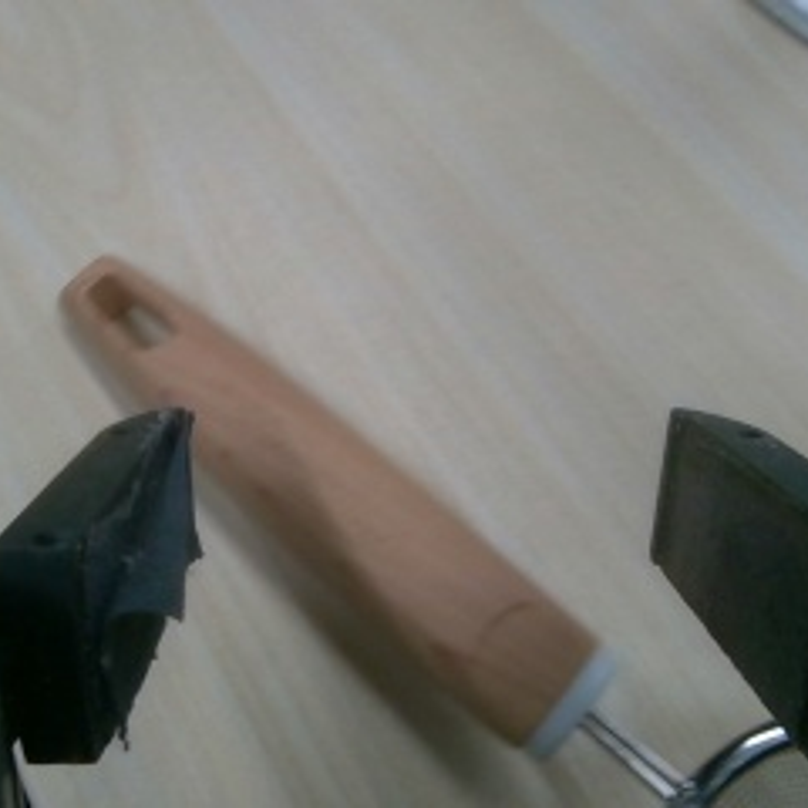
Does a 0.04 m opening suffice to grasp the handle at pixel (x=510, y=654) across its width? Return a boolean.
True
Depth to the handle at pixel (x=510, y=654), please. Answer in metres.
0.105 m.
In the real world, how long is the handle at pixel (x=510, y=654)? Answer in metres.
0.117 m.
